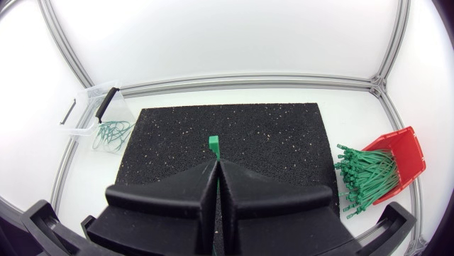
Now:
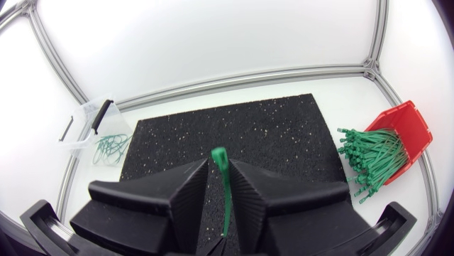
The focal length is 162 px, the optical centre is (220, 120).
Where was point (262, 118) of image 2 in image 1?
[266, 122]
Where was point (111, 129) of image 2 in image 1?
[113, 115]
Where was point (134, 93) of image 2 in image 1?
[139, 80]
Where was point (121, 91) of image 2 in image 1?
[126, 77]
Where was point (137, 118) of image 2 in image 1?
[141, 106]
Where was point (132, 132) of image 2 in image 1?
[135, 120]
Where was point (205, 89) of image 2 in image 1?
[212, 84]
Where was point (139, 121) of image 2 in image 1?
[143, 109]
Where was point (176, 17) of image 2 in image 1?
[191, 9]
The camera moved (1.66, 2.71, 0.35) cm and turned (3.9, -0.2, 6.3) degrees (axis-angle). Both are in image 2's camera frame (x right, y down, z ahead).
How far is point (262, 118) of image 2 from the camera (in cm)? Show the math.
In image 1: (266, 122)
Lens distortion: small
With the camera's turn undone = (266, 122) rotated by (-3.9, 0.2, -6.3) degrees = (267, 128)
Disparity in y = 128 - 118 = 10 px
Pixels from centre = 128 - 120 = 8 px
Depth = (focal length × move down - pixels from centre × move ahead) / disparity = (162 × 2.71 - 8 × 0.35) / 10 = (439.02 - 2.8) / 10 = 436.22 / 10 = 43.6 cm
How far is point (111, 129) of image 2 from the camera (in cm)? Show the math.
In image 1: (113, 115)
Lens distortion: too large to triangulate
Depth by eye ≈ 48.9 cm
